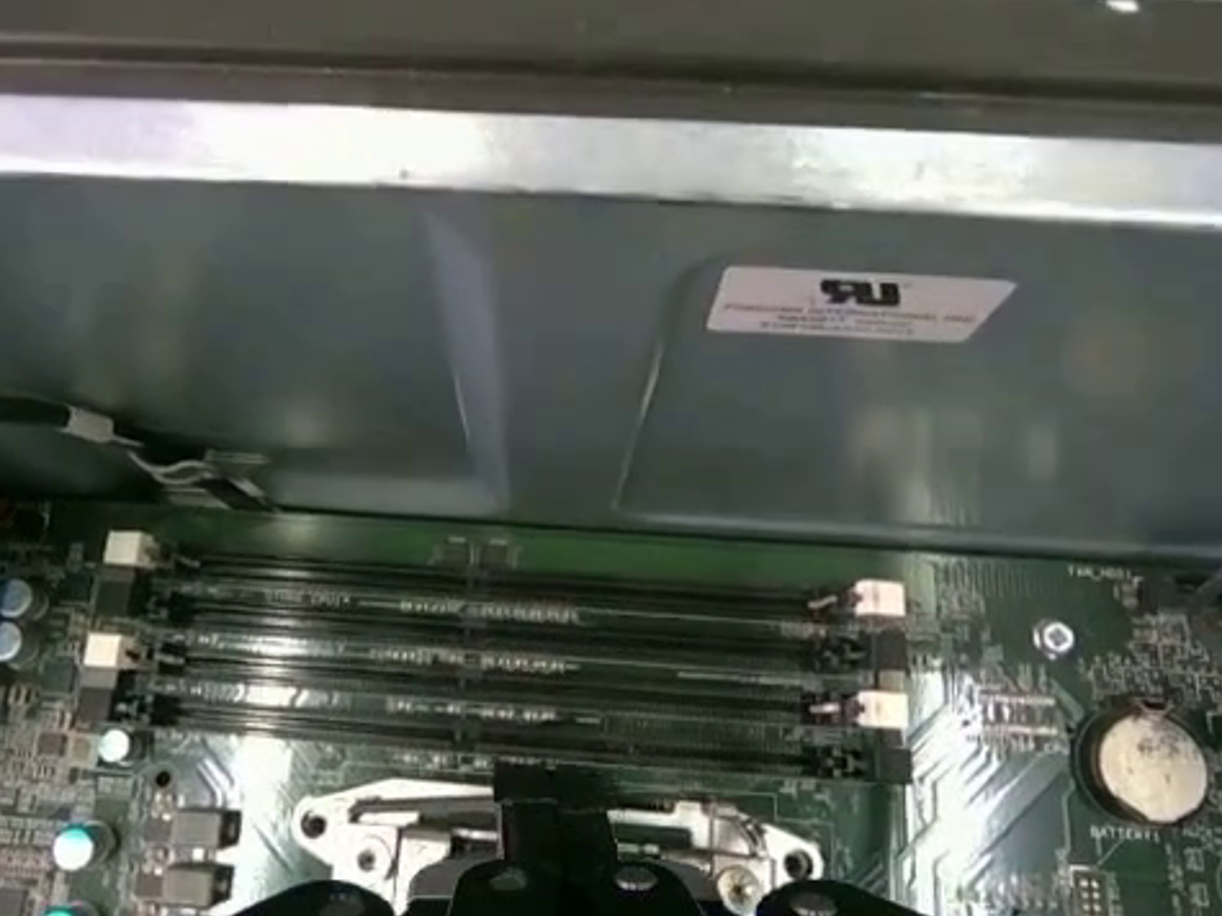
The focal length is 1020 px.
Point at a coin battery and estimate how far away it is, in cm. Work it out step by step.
Position in the image: (1151, 762)
Edges: (1104, 811), (1177, 721)
Size in the image = √((1177 − 1104)² + (811 − 721)²) = 116 px
Real size ≈ 2.3 cm
Depth = focal length × real size / size in the image = 1020 × 2.3 / 116 = 20.2 cm
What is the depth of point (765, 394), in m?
0.141
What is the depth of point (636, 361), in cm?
13.3
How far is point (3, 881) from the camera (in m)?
0.202
